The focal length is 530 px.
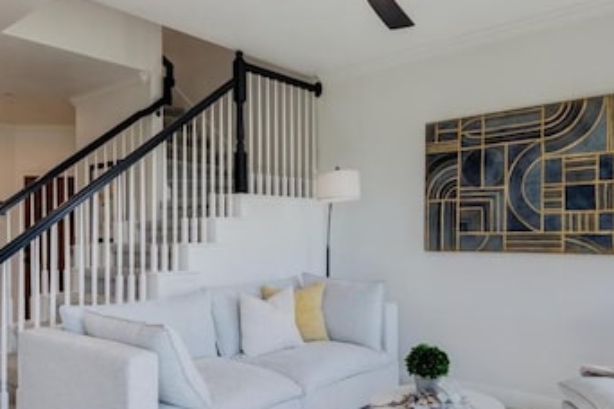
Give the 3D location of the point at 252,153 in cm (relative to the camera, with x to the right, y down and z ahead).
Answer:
(-47, -43, 461)

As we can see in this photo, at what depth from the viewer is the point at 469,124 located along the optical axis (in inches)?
159

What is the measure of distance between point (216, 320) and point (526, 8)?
2.90 m

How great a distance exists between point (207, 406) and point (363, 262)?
2489 mm

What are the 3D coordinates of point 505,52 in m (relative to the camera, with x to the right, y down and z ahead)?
(1.44, -1.08, 3.94)

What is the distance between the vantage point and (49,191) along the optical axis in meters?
6.47

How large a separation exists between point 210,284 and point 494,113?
8.00 ft

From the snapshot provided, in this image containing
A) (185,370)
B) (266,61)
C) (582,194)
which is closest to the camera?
(185,370)

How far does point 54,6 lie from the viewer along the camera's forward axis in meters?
4.13

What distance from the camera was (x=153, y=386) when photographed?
2.23m

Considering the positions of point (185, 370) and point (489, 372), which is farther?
point (489, 372)

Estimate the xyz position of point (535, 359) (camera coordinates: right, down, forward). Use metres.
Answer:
(1.61, 1.10, 3.67)

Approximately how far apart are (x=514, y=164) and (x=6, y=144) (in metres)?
6.04

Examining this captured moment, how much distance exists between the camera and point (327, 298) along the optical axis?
3.91 meters

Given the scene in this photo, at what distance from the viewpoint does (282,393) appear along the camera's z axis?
2843 millimetres

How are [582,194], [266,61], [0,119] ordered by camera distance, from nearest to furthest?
[582,194], [266,61], [0,119]

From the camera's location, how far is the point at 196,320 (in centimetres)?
328

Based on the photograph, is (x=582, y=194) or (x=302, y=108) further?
(x=302, y=108)

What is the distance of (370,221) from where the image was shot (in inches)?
183

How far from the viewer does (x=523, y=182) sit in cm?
373

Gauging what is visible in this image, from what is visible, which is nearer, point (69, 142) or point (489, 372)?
point (489, 372)

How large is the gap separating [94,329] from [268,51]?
2.77 m

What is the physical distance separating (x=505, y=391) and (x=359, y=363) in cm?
119
